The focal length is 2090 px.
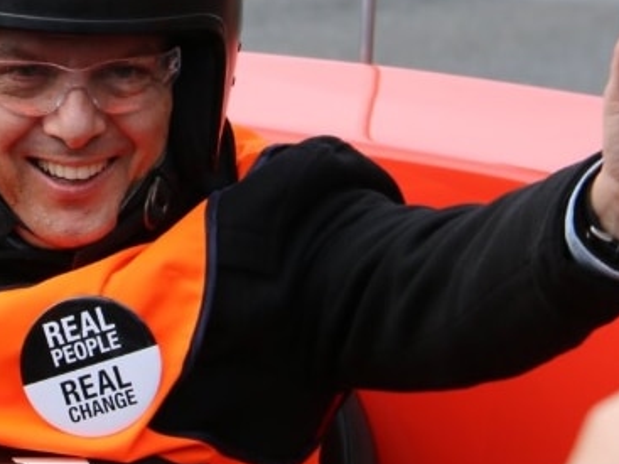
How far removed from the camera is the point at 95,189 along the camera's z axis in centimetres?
251

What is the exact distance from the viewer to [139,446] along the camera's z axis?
229 cm

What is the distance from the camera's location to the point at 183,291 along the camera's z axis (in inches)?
91.9

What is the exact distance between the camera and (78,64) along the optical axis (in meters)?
2.50

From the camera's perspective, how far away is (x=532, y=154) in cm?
273

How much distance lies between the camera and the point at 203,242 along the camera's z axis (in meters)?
2.35

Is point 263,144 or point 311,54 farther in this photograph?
point 311,54

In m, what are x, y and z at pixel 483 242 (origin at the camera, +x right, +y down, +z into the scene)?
(0.19, 0.01, 2.25)

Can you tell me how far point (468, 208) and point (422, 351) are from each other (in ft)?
0.66

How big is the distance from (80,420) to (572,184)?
60cm

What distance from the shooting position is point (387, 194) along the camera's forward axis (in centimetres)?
252

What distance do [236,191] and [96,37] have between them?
10.6 inches

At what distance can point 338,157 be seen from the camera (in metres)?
2.46

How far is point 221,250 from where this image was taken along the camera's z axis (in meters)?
2.35

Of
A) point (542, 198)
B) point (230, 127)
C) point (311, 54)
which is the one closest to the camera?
point (542, 198)

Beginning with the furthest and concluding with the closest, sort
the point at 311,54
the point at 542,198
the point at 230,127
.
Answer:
the point at 311,54
the point at 230,127
the point at 542,198

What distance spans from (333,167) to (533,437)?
0.40 metres

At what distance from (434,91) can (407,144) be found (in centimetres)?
31

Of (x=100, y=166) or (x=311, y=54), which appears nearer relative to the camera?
(x=100, y=166)

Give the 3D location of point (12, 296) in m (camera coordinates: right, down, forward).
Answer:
(-0.33, 0.07, 2.34)

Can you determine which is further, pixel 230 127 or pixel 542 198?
pixel 230 127

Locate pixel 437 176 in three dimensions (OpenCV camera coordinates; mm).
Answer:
(166, -72, 2720)

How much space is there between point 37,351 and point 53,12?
41 cm
